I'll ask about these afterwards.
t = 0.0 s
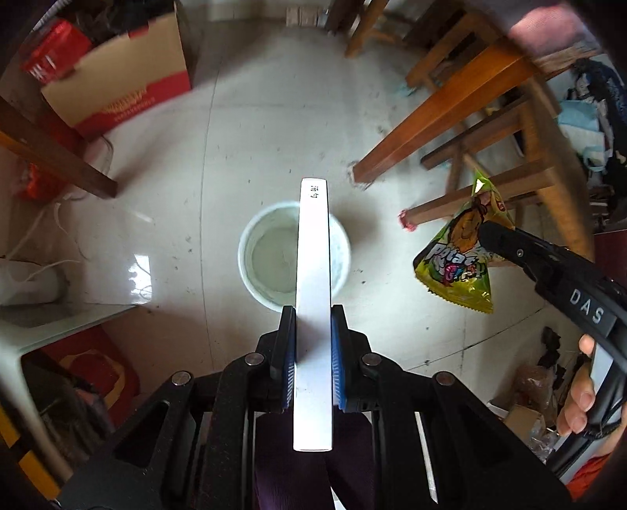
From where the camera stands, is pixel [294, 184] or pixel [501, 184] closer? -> pixel [501, 184]
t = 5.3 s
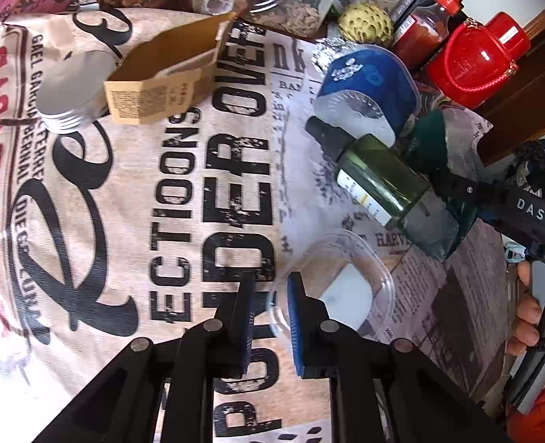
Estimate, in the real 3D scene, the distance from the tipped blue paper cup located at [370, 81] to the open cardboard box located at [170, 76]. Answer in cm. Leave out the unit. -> 11.5
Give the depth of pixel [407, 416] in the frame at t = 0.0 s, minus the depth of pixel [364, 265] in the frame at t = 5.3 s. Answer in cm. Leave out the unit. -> -9.9
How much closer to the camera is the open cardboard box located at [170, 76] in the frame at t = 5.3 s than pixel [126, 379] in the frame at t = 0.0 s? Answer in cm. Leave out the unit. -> 27.8
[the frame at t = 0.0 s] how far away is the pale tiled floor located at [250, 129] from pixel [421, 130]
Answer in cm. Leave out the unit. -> 42.3
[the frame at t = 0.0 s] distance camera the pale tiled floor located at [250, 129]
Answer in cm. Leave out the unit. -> 54.9
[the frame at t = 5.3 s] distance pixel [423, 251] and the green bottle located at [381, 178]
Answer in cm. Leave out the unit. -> 8.8
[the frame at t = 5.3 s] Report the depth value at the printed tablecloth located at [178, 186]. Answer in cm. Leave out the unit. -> 12.7
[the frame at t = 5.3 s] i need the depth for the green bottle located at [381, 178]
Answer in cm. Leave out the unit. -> 12.2
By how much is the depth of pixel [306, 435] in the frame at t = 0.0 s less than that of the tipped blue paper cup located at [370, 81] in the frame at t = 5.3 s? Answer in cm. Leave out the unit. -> 3.7
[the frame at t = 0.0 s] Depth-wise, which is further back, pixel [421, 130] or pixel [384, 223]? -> pixel [384, 223]
